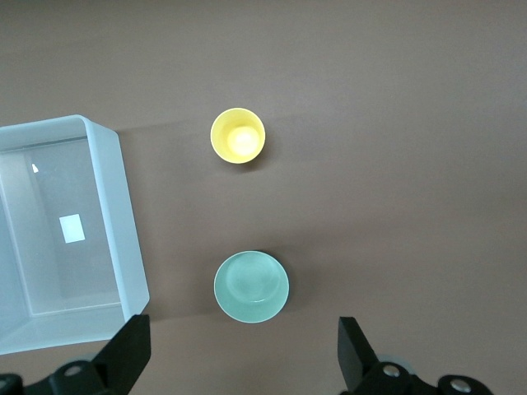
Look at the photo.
What forward distance along the gripper's pointing direction separates the fingertips from the bowl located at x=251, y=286?
(1) 37.9 centimetres (2) 177.3 centimetres (3) 82.0 centimetres (4) 383.1 centimetres
(1)

